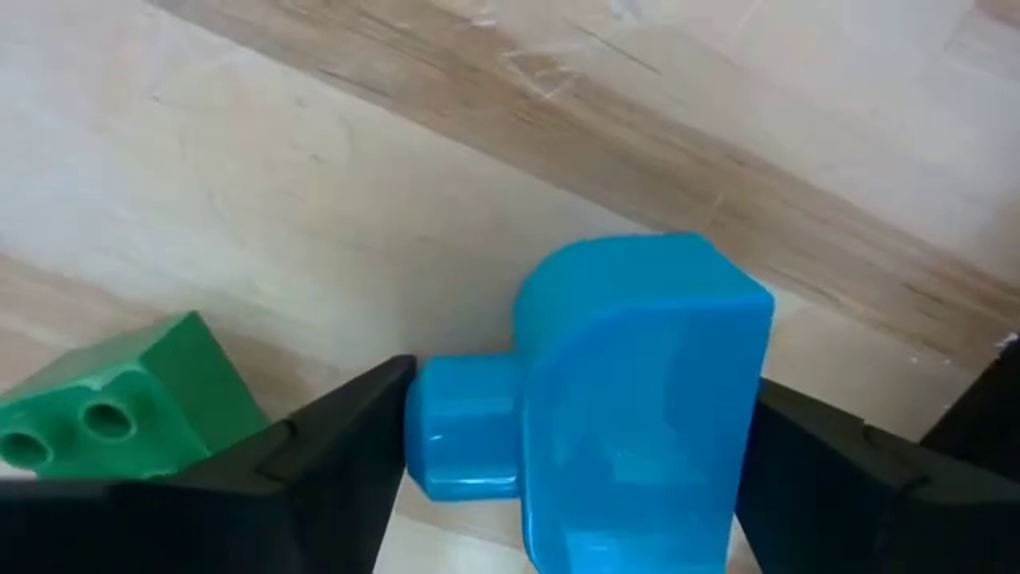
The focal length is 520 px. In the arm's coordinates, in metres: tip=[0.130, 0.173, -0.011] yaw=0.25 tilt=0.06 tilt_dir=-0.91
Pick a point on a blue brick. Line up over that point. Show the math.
Blue brick: at (639, 416)
Going straight down, the gripper lands at: (561, 378)
Offset right in the image ≈ 0.008 m
Offset up in the image ≈ 0.011 m (as if seen from straight overhead; perspective puts the point's pixel below the landing spot)
Image right, in the arm's axes = (cos(yaw), sin(yaw)) = (cos(0.25), sin(0.25)) = (0.969, 0.247)
Image up, in the arm's axes = (-sin(yaw), cos(yaw)) = (-0.247, 0.969)
Move = offset right * image right + offset up * image up = 0.008 * (0.969, 0.247) + 0.011 * (-0.247, 0.969) = (0.005, 0.013) m
Goal = tip + move = (0.130, 0.173) + (0.005, 0.013) = (0.135, 0.186) m
Length of the move = sqrt(0.005^2 + 0.013^2) = 0.014 m
Lined up before moving (within 0.02 m)? 0.014 < 0.02, so yes
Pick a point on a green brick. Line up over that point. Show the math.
Green brick: at (110, 405)
Going straight down, the gripper lands at: (561, 378)
Offset right in the image ≈ -0.080 m
Offset up in the image ≈ 0.008 m (as if seen from straight overhead; perspective puts the point's pixel below the landing spot)
Image right, in the arm's axes = (cos(yaw), sin(yaw)) = (cos(0.25), sin(0.25)) = (0.969, 0.247)
Image up, in the arm's axes = (-sin(yaw), cos(yaw)) = (-0.247, 0.969)
Move = offset right * image right + offset up * image up = -0.080 * (0.969, 0.247) + 0.008 * (-0.247, 0.969) = (-0.079, -0.012) m
Goal = tip + move = (0.130, 0.173) + (-0.079, -0.012) = (0.051, 0.161) m
Length of the move = sqrt((-0.079)^2 + (-0.012)^2) = 0.080 m
Lined up before moving (within 0.02 m)? 0.080 >= 0.02, so no
